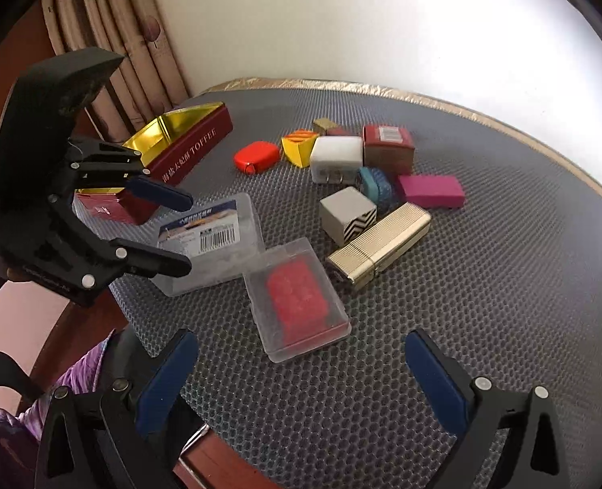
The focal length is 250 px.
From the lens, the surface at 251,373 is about 15.3 cm away.
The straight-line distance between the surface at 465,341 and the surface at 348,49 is 57.9 cm.
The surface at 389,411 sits 12.2 cm from the camera.
